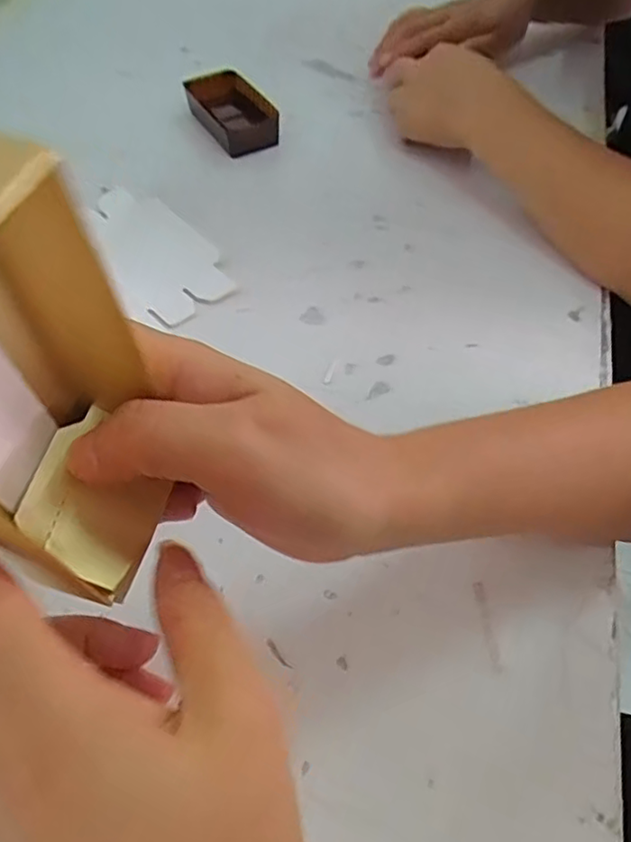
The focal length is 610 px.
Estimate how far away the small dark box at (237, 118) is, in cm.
52.1
